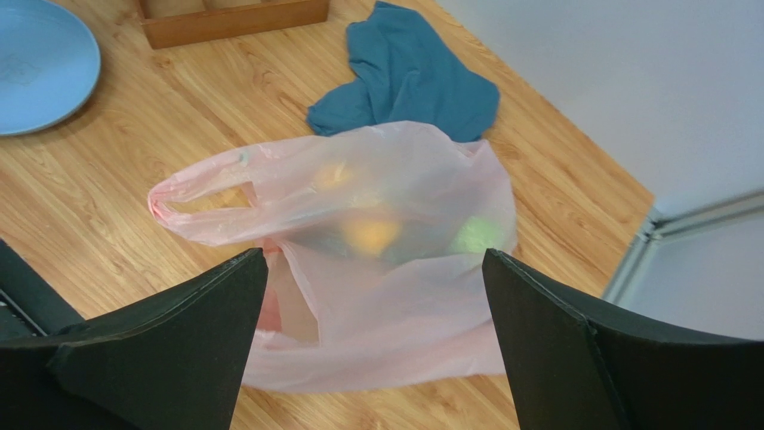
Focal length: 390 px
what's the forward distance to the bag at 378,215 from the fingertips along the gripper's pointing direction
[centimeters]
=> 18.6 centimeters along the approach axis.
